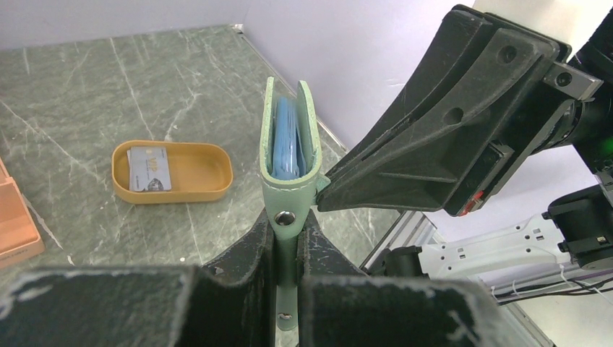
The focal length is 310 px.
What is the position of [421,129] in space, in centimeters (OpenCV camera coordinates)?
(5.7, -2.3, 15.3)

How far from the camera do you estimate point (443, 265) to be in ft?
1.625

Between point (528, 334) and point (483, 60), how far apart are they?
92.2 centimetres

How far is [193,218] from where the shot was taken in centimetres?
53.7

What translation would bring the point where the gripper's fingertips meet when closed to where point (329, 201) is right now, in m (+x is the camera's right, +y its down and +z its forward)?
(0.019, -0.004, 0.016)

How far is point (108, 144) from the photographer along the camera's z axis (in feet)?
1.751

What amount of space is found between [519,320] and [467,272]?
49.3 cm

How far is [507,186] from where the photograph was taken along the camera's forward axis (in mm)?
668

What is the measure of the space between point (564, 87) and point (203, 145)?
54.4 centimetres

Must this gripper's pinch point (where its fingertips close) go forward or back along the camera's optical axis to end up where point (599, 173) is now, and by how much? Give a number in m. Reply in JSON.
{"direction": "forward", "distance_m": 0.074}

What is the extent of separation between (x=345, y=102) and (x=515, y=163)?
68.4 cm

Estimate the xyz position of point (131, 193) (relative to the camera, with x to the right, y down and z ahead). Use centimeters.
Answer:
(-26.5, 2.7, 47.1)

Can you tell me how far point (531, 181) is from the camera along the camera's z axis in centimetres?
63.6

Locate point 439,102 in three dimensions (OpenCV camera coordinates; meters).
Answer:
(0.066, -0.036, 0.152)

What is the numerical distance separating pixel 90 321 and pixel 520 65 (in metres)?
0.161

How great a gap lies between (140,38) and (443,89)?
74.5cm

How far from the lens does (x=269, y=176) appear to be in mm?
94

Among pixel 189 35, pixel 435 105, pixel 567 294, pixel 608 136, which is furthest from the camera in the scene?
pixel 189 35

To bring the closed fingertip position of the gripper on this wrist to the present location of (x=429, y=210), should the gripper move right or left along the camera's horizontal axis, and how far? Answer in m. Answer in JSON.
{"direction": "right", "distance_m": 0.080}

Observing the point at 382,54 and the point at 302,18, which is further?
the point at 302,18

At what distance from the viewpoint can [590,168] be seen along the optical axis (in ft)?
0.734

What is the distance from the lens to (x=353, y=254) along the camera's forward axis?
2.162ft

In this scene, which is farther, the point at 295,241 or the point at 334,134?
the point at 334,134

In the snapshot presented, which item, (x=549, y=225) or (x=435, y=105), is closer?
(x=435, y=105)

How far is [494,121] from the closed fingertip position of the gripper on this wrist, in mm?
108

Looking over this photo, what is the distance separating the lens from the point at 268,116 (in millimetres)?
117

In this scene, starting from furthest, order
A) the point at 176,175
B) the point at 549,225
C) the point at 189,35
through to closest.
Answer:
the point at 189,35
the point at 176,175
the point at 549,225
